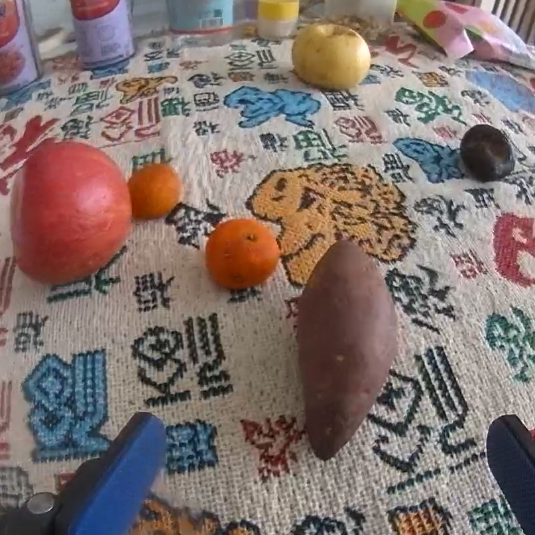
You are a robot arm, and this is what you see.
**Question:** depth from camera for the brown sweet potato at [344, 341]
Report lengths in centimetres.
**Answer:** around 14 cm

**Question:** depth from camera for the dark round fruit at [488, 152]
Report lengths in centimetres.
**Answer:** around 25 cm

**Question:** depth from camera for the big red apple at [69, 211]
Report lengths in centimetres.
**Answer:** around 14 cm

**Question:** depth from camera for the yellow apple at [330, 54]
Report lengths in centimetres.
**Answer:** around 28 cm

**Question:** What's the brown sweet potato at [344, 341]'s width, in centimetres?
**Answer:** around 4 cm

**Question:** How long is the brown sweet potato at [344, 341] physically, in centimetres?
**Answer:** around 8 cm

